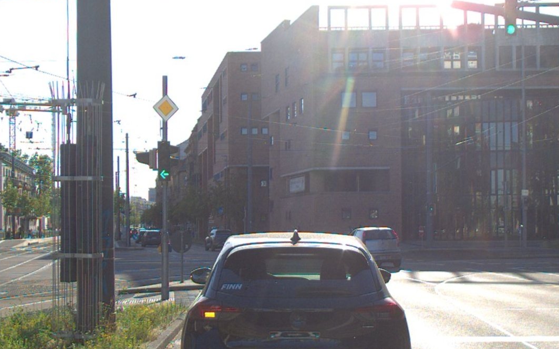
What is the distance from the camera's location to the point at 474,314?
14718mm

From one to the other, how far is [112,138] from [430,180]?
57.1m

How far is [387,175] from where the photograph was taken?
2999 inches

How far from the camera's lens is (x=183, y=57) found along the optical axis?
23783mm

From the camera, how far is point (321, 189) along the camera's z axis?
76.2 meters

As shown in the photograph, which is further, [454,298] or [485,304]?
[454,298]

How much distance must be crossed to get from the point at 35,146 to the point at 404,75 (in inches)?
1671

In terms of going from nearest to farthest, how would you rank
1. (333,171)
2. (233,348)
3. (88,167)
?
(233,348), (88,167), (333,171)

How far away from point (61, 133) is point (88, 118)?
0.37m

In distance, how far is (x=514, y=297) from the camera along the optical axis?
18301 mm

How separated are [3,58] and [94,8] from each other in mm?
10099

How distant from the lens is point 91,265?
1032 centimetres

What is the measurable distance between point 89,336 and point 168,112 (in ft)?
28.6

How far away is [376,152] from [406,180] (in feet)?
11.6

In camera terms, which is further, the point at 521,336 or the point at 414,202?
the point at 414,202

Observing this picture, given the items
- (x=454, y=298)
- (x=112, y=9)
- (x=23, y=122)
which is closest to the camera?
(x=112, y=9)

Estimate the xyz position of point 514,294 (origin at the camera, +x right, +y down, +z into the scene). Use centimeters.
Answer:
(538, 263, 1917)

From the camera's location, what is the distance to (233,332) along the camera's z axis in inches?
225

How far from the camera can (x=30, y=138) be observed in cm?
3921

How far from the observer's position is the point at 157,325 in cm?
1202

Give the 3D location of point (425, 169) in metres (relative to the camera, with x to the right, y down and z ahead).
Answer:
(12.76, -0.39, 73.89)

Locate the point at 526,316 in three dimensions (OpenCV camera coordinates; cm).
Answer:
(424, 233, 1430)

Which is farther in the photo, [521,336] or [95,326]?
[521,336]
